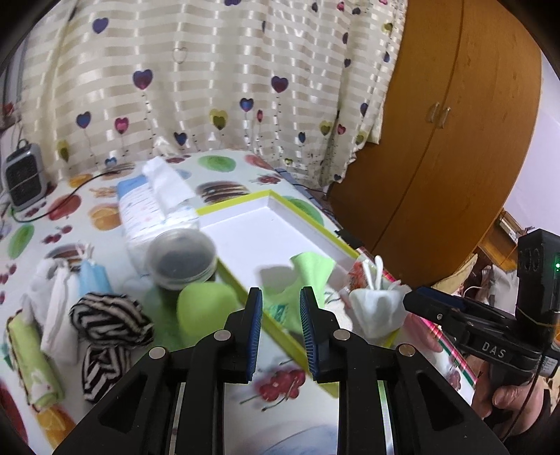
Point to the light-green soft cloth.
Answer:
(305, 277)

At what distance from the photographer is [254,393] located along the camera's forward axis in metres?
0.15

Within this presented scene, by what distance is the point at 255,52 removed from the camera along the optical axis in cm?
45.7

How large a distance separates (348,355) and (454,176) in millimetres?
896

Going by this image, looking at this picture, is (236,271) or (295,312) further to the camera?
(236,271)

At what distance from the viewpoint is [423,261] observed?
804 millimetres

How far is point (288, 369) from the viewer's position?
17.9 centimetres

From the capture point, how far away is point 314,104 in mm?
732

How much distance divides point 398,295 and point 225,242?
0.731ft

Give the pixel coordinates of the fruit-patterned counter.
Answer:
[88,217]

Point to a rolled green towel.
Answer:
[33, 364]

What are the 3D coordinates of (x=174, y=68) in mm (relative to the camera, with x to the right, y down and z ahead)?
(-283, -454, 393)

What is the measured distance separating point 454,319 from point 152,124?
0.75 m

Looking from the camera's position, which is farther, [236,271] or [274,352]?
[236,271]

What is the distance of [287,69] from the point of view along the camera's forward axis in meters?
0.58

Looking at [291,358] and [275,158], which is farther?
[275,158]

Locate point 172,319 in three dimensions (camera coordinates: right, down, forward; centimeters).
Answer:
(-10.9, 8.3, 18.9)

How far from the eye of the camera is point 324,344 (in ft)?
0.24

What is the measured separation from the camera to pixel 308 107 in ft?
2.39

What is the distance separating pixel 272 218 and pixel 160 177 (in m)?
0.18
